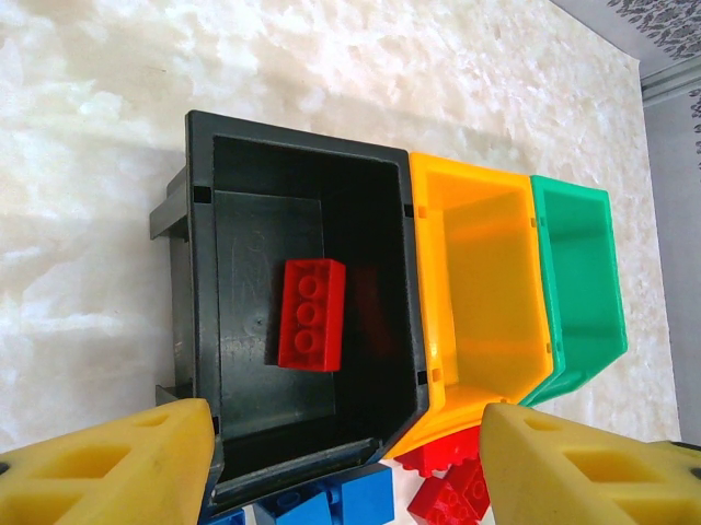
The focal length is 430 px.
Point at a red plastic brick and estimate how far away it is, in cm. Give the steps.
Position in the image: (314, 281)
Edges: (308, 370), (315, 259)
Apparent size = sqrt((315 - 308)**2 + (370 - 259)**2) = 111 px
Real size ~ 6.5 cm
Distance from the camera = focal length * real size / apparent size = 430 * 6.5 / 111 = 25.2 cm
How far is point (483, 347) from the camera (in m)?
0.33
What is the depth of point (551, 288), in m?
0.30
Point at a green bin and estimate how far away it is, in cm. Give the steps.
Position in the image: (575, 224)
Edges: (573, 389), (582, 187)
Apparent size = sqrt((582 - 573)**2 + (389 - 187)**2) = 202 px
Real size ~ 18.0 cm
Distance from the camera = focal length * real size / apparent size = 430 * 18.0 / 202 = 38.3 cm
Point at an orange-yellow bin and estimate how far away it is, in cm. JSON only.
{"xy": [480, 287], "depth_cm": 33.3}
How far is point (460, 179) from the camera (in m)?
0.27
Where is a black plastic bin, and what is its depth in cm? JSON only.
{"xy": [264, 196], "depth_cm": 26.9}
